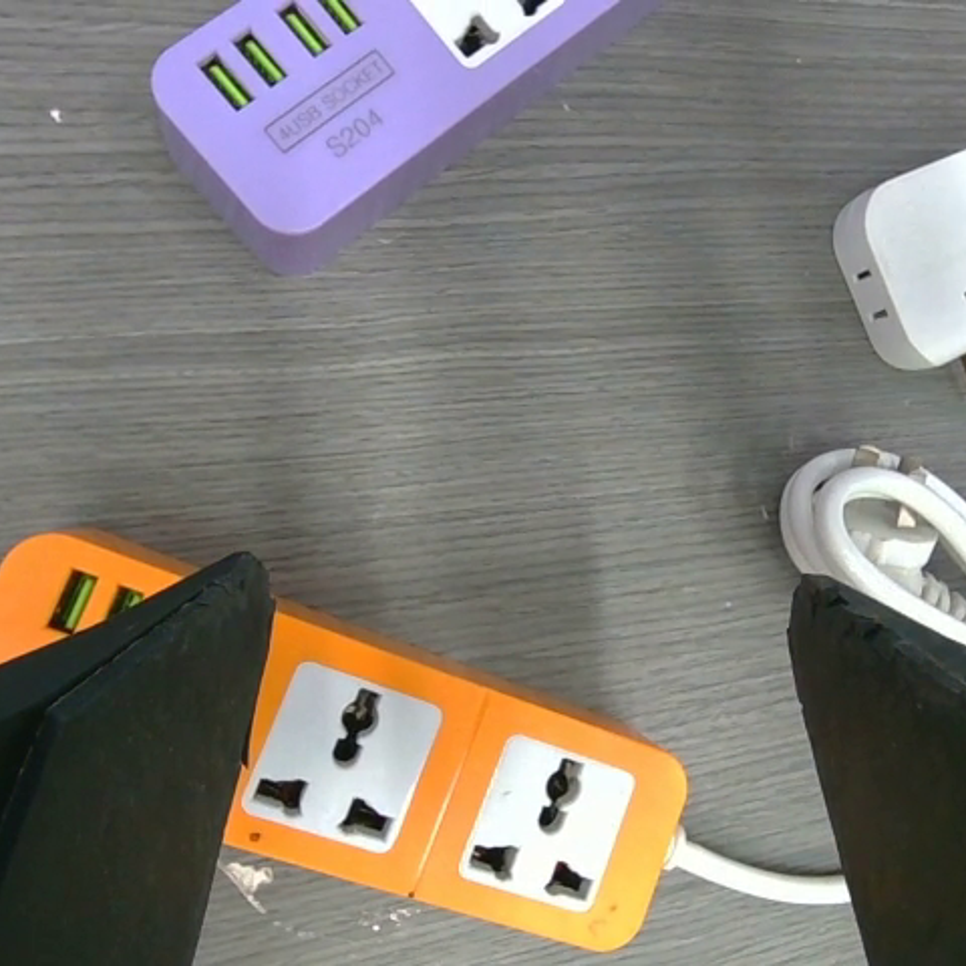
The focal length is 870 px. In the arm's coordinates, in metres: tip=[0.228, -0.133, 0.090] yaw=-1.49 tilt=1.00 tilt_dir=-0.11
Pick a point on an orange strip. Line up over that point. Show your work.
Orange strip: at (459, 775)
Where the gripper would land: (445, 585)
Offset right in the picture ≈ -0.001 m
Offset up in the picture ≈ -0.042 m
Picture right, in the arm's axes = (cos(yaw), sin(yaw)) = (cos(-1.49), sin(-1.49)) = (0.081, -0.997)
Picture up, in the arm's axes = (-sin(yaw), cos(yaw)) = (0.997, 0.081)
Move = offset right × picture right + offset up × picture up = -0.001 × (0.081, -0.997) + (-0.042) × (0.997, 0.081) = (-0.042, -0.002) m
New position = tip + move = (0.228, -0.133) + (-0.042, -0.002) = (0.186, -0.135) m
Distance to move = √((-0.042)² + (-0.002)²) = 0.042 m
Lined up to begin with (within 0.02 m)? 0.042 ≥ 0.02, so no
